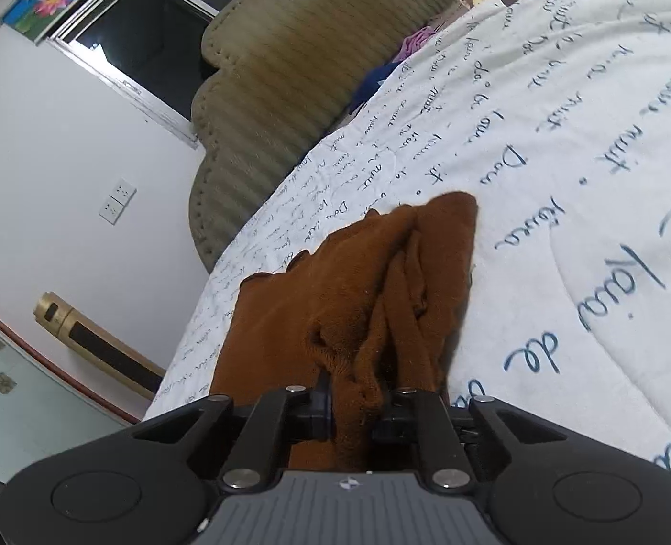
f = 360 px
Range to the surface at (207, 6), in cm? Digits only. 125.3
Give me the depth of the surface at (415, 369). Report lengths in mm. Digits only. 124
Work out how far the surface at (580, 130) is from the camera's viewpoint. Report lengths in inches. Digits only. 6.2
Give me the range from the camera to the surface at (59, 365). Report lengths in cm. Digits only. 112.7
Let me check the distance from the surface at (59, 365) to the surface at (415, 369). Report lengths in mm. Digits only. 1599
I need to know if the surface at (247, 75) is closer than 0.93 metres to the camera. Nope
